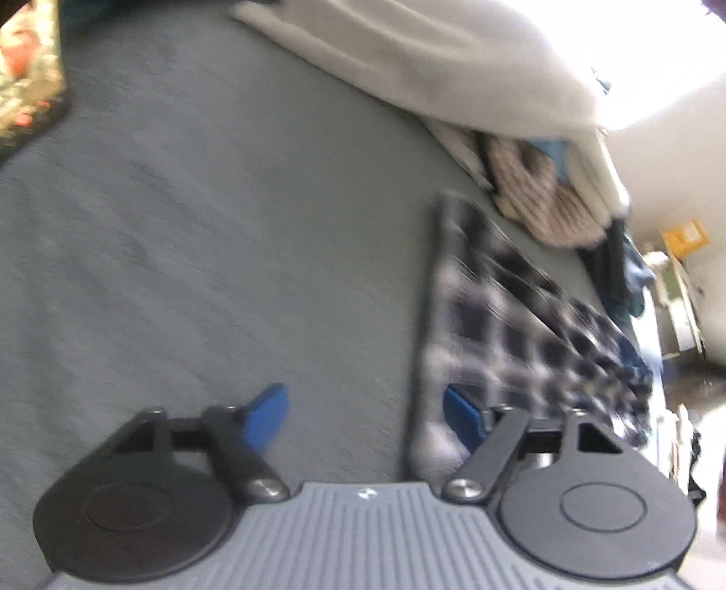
How far does the spot at 284,248 lie from the point of view of this shot (meters)? No need to be exact.
=> About 0.17 m.
How far does the spot at 273,179 lie from the point of view of this shot (meters)? No need to be exact.
=> About 0.18 m.
How far does the spot at 247,89 lie from the point of view of this shot (meters)? No need to be exact.
=> About 0.19 m.
How far does the spot at 253,474 lie from the point of view of this shot (meters)? No need to be exact.
=> About 0.07 m.
How far does the spot at 566,128 lie from the point of view of this shot (meters)? No need to be exact.
=> About 0.25 m.
How far does the spot at 513,72 lie from the point of view of this shot (meters)? No need to be exact.
=> About 0.22 m.
I want to know how far the spot at 145,262 is from the camera. I need it in meters. No need to be exact.
=> About 0.13 m.
